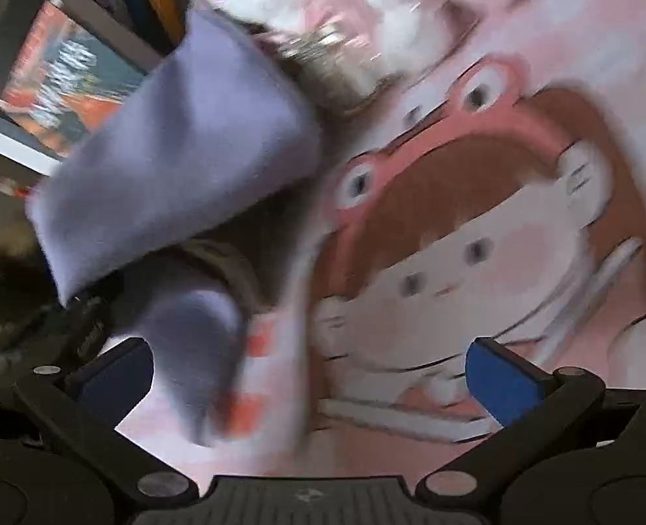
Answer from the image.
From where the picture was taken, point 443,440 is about 7.3 in away.
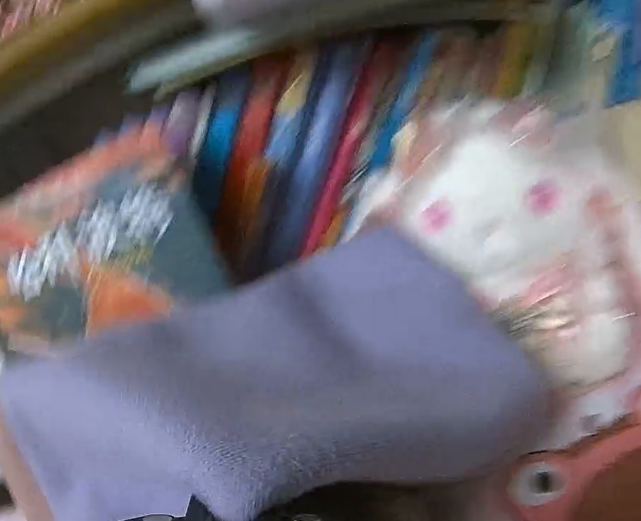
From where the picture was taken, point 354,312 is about 10.9 in away.
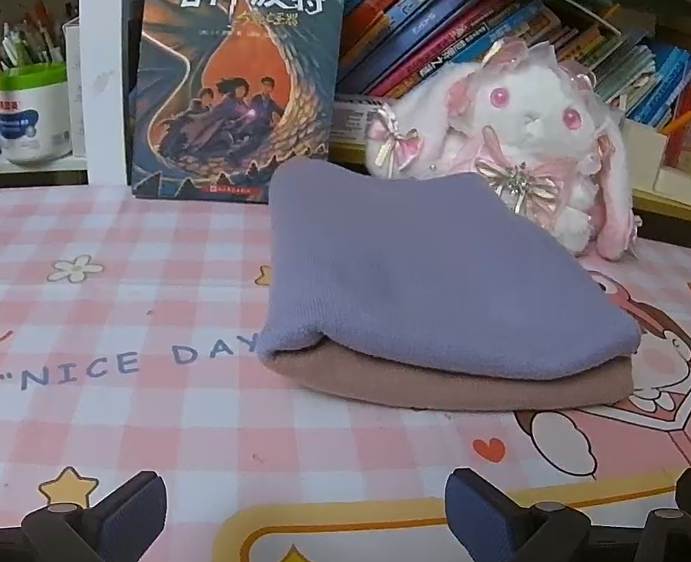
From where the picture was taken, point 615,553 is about 3.1 in away.
